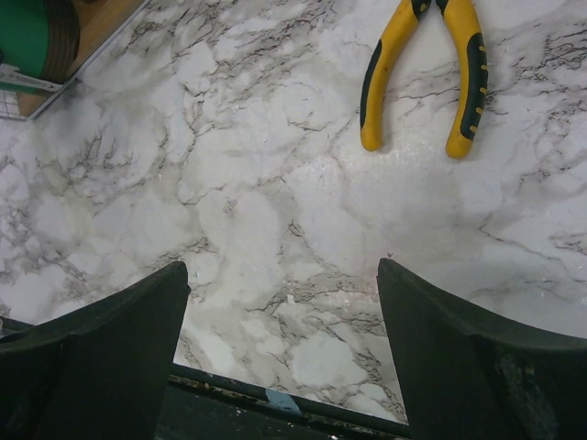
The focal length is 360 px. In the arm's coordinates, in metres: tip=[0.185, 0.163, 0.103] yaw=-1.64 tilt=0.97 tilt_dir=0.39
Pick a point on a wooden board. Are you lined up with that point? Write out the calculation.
Wooden board: at (101, 17)
Where the gripper would land if it went straight down: (365, 247)
Error right in the image ≈ -0.247 m
Error up in the image ≈ 0.202 m
Image right, in the arm's axes = (cos(yaw), sin(yaw)) = (cos(-1.64), sin(-1.64)) = (-0.069, -0.998)
Image up, in the arm's axes = (-sin(yaw), cos(yaw)) = (0.998, -0.069)
Move = error right × image right + error up × image up = -0.247 × (-0.069, -0.998) + 0.202 × (0.998, -0.069) = (0.219, 0.233) m
New position = tip + move = (0.185, 0.163) + (0.219, 0.233) = (0.404, 0.396) m
Length of the move = √(0.219² + 0.233²) = 0.320 m
Lined up (within 0.02 m)? 0.320 ≥ 0.02, so no
